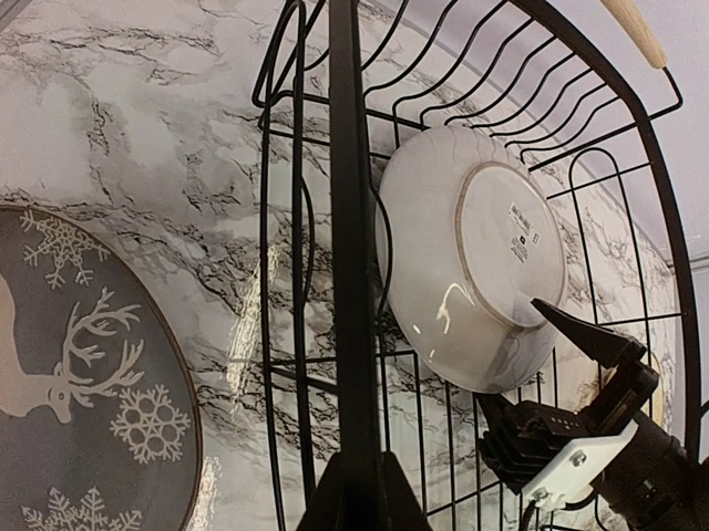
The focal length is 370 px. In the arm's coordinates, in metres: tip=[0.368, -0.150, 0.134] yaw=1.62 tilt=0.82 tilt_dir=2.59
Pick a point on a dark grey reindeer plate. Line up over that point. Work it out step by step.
Dark grey reindeer plate: at (102, 436)
Where the gripper would land: (253, 411)
Error right in the picture ≈ -0.087 m
Error up in the picture ≈ -0.015 m
Picture right, in the arm's axes = (cos(yaw), sin(yaw)) = (cos(1.62), sin(1.62)) = (-0.049, 0.999)
Picture up, in the arm's axes = (-sin(yaw), cos(yaw)) = (-0.999, -0.049)
Move = error right * picture right + error up * picture up = -0.087 * (-0.049, 0.999) + (-0.015) * (-0.999, -0.049) = (0.019, -0.086) m
Goal = tip + move = (0.368, -0.150) + (0.019, -0.086) = (0.387, -0.236) m
Length of the move = sqrt(0.019^2 + (-0.086)^2) = 0.088 m
Already lined up (within 0.02 m)? 0.088 >= 0.02, so no
